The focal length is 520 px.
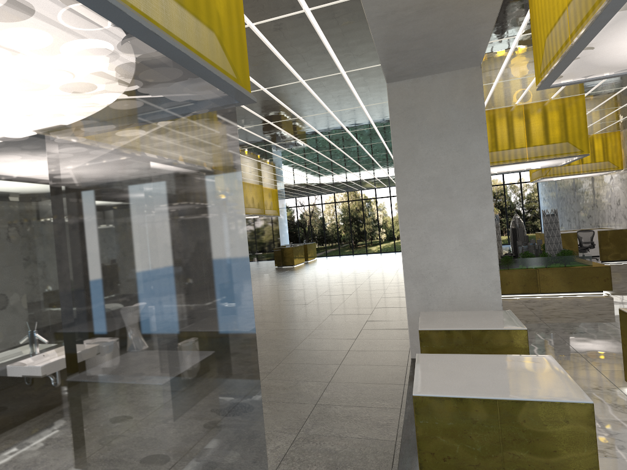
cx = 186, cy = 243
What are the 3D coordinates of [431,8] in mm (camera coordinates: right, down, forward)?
(3173, -3017, 6732)

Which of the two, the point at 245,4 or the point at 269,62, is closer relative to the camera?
the point at 245,4

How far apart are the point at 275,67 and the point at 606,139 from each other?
72.0 feet

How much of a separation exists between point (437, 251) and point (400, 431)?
444cm

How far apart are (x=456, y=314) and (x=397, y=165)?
3.32 meters

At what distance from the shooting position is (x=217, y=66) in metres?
3.99

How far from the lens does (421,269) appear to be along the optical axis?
32.9 ft

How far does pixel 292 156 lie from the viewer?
2259 centimetres

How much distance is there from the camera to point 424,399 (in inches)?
178

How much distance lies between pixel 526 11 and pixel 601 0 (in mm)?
5429

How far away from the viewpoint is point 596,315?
41.5 ft

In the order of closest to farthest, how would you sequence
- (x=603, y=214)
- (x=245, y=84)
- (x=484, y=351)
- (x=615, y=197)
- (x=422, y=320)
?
1. (x=245, y=84)
2. (x=484, y=351)
3. (x=422, y=320)
4. (x=615, y=197)
5. (x=603, y=214)

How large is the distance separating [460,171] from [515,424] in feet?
21.6

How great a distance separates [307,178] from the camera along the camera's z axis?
107ft

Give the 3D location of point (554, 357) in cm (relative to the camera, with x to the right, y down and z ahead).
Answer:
(661, 205, 940)

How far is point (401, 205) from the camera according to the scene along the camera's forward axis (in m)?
10.1

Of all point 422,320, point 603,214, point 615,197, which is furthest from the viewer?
point 603,214

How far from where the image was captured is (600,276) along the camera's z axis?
15.5 meters

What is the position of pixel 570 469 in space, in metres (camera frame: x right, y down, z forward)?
(3.01, 1.78, 4.10)

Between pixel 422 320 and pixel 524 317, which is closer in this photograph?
pixel 422 320

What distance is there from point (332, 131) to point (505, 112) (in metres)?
5.14

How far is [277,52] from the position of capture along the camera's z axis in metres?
9.57

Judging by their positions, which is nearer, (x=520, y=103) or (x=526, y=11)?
(x=526, y=11)
